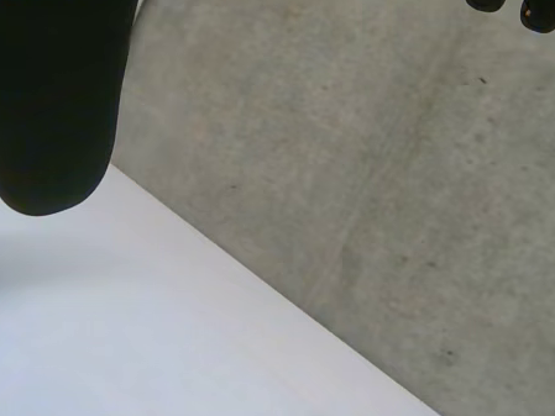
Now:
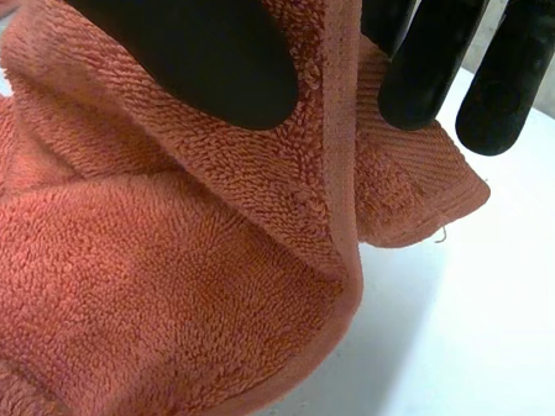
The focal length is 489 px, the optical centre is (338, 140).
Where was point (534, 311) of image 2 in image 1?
out of view
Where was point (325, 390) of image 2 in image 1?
out of view
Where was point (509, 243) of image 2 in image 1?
out of view
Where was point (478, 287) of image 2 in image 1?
out of view
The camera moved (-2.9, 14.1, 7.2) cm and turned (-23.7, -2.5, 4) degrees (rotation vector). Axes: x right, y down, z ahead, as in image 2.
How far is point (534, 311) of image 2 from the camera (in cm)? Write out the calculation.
In image 1: out of view, so can't triangulate
Depth by eye ≈ 30.9 cm
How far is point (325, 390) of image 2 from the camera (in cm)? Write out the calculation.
In image 1: out of view, so can't triangulate
Depth by eye ≈ 23.3 cm
